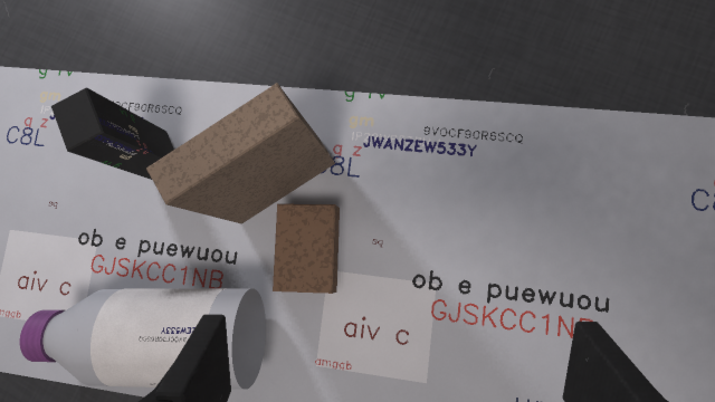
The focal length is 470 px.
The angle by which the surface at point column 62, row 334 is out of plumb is 59 deg.
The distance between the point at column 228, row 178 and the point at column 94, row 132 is 7.6 cm.
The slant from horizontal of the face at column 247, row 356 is 90 deg.
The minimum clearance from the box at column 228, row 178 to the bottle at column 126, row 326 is 4.0 cm.
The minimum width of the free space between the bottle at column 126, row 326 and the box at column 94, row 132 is 7.1 cm.
